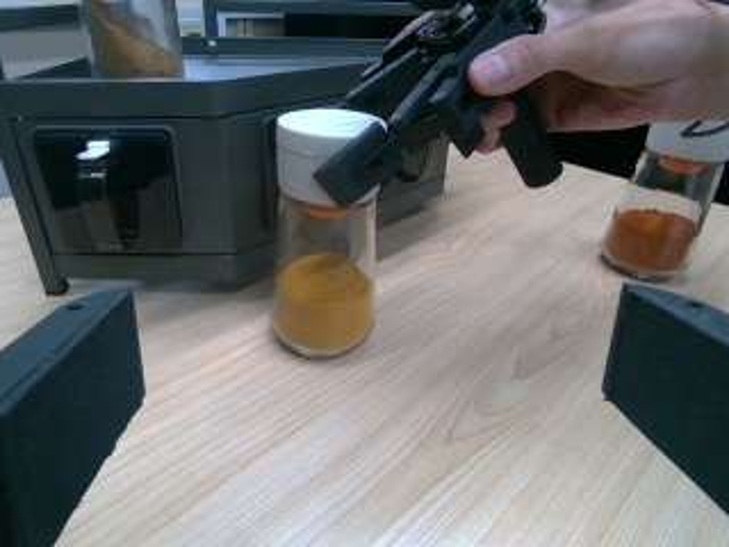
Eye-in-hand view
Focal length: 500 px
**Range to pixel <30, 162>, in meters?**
Roughly 0.325 meters

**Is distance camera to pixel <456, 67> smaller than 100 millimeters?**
Nope

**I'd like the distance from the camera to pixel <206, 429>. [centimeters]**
Roughly 27.8 centimeters

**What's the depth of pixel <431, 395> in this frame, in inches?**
Roughly 12.7 inches

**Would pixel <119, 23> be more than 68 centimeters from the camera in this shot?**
Nope

